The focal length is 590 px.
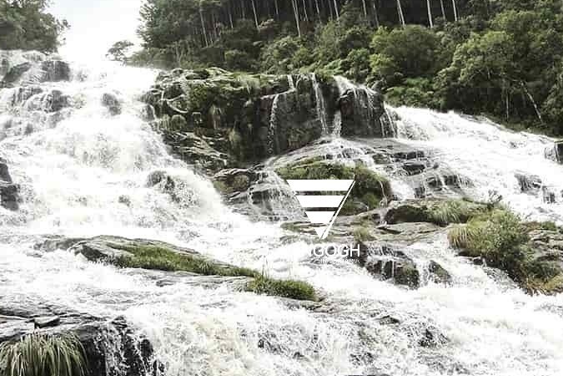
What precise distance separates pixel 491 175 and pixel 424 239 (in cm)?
798

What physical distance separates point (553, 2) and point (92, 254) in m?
32.2

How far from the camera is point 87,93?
26972 millimetres

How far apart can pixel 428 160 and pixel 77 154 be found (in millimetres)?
12509

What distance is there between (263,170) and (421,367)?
13934 millimetres

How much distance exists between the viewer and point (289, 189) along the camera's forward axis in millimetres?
19116

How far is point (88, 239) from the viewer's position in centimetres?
1222

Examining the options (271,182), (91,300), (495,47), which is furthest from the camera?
(495,47)

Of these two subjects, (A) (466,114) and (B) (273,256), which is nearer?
(B) (273,256)

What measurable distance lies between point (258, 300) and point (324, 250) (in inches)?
169

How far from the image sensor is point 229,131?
2449 centimetres

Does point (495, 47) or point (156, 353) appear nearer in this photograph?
point (156, 353)

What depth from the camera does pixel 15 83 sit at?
3510 cm

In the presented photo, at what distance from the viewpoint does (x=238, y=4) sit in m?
52.3

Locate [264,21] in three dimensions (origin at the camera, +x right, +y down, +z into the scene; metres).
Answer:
(-1.25, -13.24, 48.15)

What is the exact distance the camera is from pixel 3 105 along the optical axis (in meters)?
28.2

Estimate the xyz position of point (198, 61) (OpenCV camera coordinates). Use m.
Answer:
(-6.42, -9.81, 47.23)

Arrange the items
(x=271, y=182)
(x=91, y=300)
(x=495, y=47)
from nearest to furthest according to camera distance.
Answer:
1. (x=91, y=300)
2. (x=271, y=182)
3. (x=495, y=47)

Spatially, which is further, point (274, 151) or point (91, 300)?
point (274, 151)

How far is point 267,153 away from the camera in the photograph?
24.4 meters

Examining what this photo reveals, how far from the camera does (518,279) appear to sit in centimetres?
1167

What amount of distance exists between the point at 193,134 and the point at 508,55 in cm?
1707

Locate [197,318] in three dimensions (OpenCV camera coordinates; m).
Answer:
(-1.01, 1.59, 7.17)
